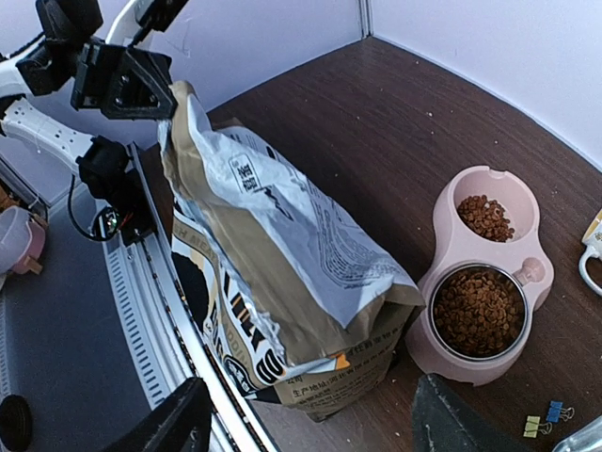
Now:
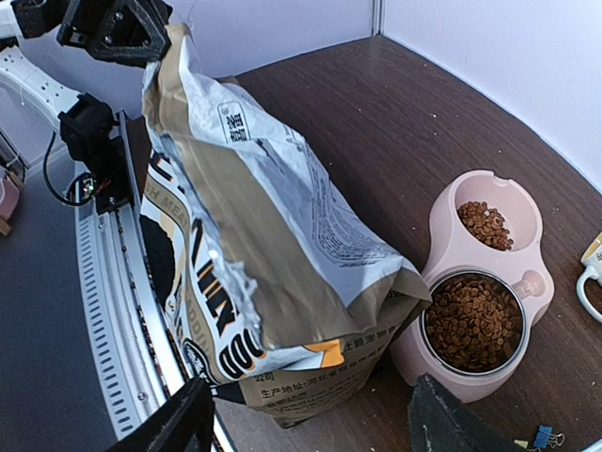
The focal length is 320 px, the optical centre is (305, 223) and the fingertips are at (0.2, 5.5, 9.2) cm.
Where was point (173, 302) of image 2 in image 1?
[210, 324]
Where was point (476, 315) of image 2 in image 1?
[480, 305]
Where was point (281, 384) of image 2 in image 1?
[308, 384]
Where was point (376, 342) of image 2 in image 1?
[383, 342]
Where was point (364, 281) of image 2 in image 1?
[360, 302]
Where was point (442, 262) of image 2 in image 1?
[446, 258]
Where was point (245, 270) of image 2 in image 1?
[271, 317]
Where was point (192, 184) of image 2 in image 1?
[223, 249]
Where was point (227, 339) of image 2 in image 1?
[261, 353]
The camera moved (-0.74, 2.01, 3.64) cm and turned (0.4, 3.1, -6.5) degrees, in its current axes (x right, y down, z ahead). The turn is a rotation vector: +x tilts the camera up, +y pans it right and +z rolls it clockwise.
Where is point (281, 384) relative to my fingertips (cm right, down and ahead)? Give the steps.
Match in image 1: (308, 384)
Lens distortion: too large to triangulate
Estimated depth ~ 16.9 cm
Right of the camera ~ -1.4 cm
Down from the camera ~ 9.3 cm
Offset = (right, down, depth) - fingertips = (-1.4, 9.3, 16.9) - (0.2, 5.5, 9.2) = (-1.6, 3.8, 7.7) cm
Between the fingers? no
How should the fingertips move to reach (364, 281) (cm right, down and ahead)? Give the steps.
Match in image 1: (360, 302)
Lens distortion: small
Corrected for the turn = (360, 302) rotated by (-0.4, -3.1, 6.5) degrees = (333, 309)
Disparity in x = 333 - 364 = -31 px
Pixels from centre = 333 - 305 = 28 px
Depth = (focal length * move right - pixels from centre * move ahead) / disparity = (320 * (-0.74) - 28 * 3.64) / (-31) = (-236.8 - 101.92) / (-31) = -338.72 / (-31) = 10.9 cm
Right of the camera = (x - centre x) * depth / focal length = (364 - 305) * 10.9 / 320 = 2.0 cm
Down from the camera = (y - centre y) * depth / focal length = (281 - 223) * 10.9 / 320 = 2.0 cm
Offset = (right, down, depth) - fingertips = (2.0, 2.0, 10.9) - (0.2, 5.5, 9.2) = (1.8, -3.5, 1.7) cm
Between the fingers? no
